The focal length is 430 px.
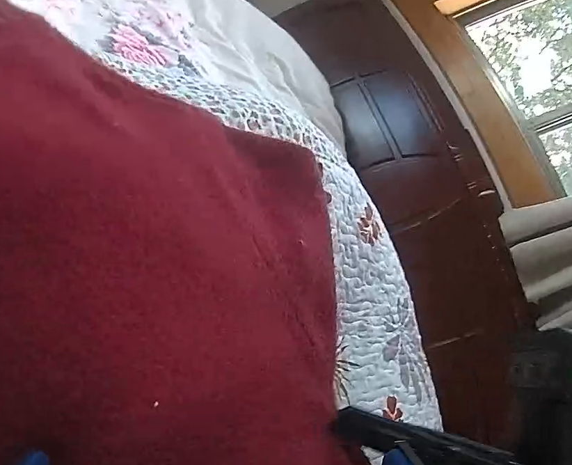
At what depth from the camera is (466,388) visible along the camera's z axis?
38.77 inches

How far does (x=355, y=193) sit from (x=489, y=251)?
56.9 cm

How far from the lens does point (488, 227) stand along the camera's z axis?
1031 millimetres

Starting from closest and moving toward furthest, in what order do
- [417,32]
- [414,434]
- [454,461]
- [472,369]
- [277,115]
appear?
[454,461]
[414,434]
[277,115]
[472,369]
[417,32]

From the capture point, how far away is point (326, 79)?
1.253m

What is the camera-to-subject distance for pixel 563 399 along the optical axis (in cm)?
16.4

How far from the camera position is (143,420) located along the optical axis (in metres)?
0.121

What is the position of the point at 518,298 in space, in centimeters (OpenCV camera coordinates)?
(60.8, 13.5, 97.9)

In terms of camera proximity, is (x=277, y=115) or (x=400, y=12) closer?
(x=277, y=115)

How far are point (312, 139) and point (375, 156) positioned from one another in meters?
0.591

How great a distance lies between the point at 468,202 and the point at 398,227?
8.19 inches

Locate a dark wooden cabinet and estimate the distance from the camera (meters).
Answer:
[419,189], 1.095 meters

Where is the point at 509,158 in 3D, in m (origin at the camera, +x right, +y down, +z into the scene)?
(0.649, -0.243, 1.111)

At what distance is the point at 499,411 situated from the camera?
37.22 inches

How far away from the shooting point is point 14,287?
0.110 meters

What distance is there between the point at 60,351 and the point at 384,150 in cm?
111.8

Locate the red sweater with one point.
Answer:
[120,287]

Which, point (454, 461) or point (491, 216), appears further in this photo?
point (491, 216)

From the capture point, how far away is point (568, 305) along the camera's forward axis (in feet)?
2.974
